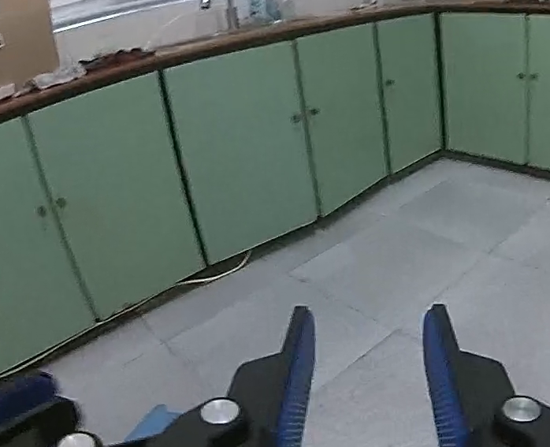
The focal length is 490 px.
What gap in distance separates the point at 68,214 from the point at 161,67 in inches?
20.31

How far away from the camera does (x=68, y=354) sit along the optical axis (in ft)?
4.789

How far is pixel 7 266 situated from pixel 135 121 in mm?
581

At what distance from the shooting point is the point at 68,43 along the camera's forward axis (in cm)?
169.3

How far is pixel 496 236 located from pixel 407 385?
793mm

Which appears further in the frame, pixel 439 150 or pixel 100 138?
pixel 439 150

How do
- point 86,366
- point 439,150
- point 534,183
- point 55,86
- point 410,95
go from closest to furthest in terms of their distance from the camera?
point 55,86 < point 86,366 < point 534,183 < point 410,95 < point 439,150

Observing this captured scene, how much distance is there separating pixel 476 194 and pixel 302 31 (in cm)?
101.7

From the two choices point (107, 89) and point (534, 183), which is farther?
point (534, 183)

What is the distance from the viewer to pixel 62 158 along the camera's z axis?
4.249ft

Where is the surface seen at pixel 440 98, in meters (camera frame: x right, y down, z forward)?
(0.808, -0.619, 2.245)

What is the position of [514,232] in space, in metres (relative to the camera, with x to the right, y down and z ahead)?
(0.866, 0.042, 1.613)

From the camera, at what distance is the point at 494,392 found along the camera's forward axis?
0.085m

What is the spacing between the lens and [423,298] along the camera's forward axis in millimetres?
1404

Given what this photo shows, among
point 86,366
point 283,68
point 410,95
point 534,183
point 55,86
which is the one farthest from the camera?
point 410,95

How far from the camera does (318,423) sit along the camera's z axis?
1062 mm

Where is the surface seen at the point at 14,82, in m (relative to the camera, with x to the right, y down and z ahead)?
(-0.843, -0.418, 1.326)

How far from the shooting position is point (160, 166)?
1.488 metres

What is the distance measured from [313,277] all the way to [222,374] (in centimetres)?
49.9

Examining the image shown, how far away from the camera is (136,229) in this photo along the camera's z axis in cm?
149.6

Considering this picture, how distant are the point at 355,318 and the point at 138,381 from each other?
66.4 cm

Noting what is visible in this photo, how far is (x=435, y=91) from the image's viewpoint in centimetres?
221.2

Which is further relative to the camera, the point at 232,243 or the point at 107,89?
the point at 232,243
